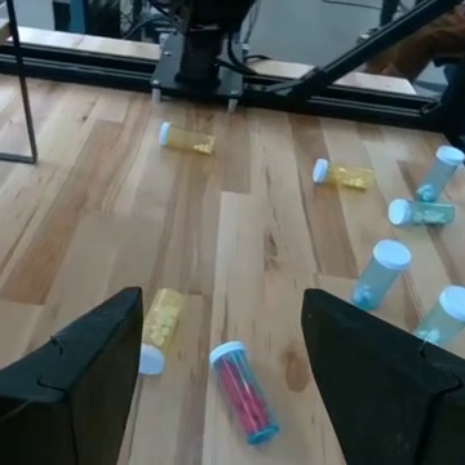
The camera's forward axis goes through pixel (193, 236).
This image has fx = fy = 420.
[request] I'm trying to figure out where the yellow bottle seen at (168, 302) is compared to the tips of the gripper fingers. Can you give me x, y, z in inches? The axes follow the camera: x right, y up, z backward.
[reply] (-1.1, -1.3, -8.8)
